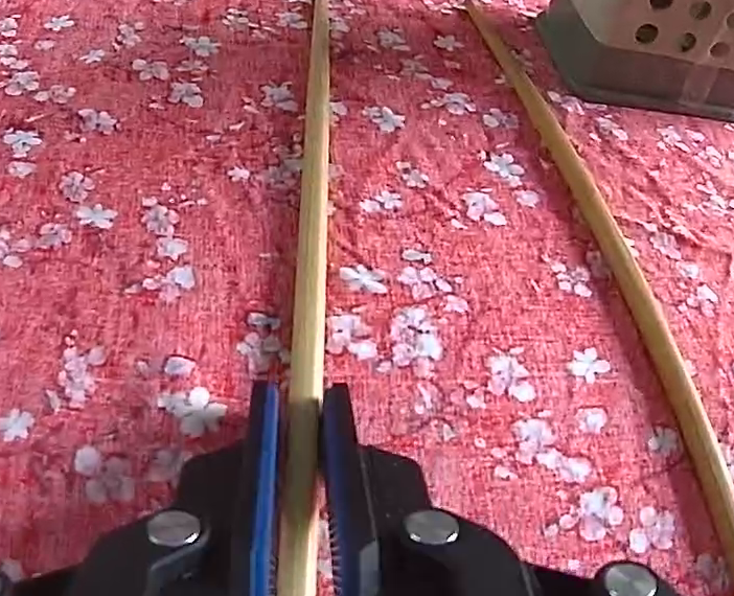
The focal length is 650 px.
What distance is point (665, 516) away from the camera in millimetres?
132

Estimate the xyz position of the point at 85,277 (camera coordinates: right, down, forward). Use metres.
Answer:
(-0.067, -0.004, 0.143)

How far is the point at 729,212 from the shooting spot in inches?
7.72

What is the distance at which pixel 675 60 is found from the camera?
0.21 meters

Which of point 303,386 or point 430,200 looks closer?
point 303,386

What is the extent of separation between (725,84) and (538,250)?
128 millimetres

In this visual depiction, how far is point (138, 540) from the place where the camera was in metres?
0.07

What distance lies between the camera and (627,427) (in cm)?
14.4

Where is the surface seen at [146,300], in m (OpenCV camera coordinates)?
(-0.050, 0.001, 0.142)

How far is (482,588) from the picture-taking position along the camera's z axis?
68 mm

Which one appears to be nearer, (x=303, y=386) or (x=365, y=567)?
(x=365, y=567)

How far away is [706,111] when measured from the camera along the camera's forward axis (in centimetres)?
22.7

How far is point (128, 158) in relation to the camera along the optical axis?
0.17m

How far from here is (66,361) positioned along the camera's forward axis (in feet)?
0.43

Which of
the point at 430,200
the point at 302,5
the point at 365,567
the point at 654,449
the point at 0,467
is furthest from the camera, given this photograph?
the point at 302,5

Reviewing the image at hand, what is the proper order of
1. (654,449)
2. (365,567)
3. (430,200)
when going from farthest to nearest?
(430,200), (654,449), (365,567)

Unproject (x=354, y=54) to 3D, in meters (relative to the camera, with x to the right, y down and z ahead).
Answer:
(-0.003, -0.084, 0.212)

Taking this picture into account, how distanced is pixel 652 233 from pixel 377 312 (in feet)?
0.31

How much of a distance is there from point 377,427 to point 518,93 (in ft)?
0.44

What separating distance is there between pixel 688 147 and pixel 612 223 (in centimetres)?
7.3

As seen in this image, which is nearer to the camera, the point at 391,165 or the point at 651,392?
the point at 651,392

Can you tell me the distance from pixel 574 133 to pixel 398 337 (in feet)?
0.35

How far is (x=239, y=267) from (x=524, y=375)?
0.07 m
